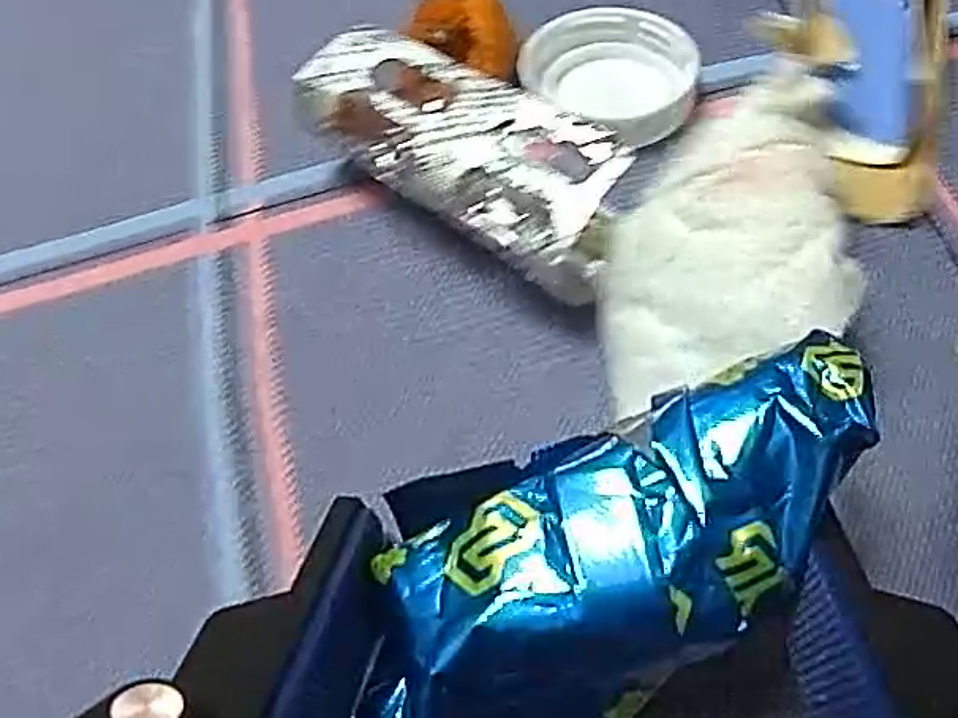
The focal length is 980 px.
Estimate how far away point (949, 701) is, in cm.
7.8
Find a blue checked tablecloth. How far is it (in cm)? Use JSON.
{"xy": [29, 162], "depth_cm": 22.3}
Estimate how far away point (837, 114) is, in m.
0.206
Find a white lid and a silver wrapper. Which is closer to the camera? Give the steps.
White lid: at (611, 67), depth ≈ 22.4 cm
Silver wrapper: at (457, 149), depth ≈ 17.9 cm
Comparison: 17.9 < 22.4
Closer to the camera: silver wrapper
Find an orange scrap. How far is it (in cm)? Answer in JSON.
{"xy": [457, 11], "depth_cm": 21.3}
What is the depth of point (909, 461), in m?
0.168
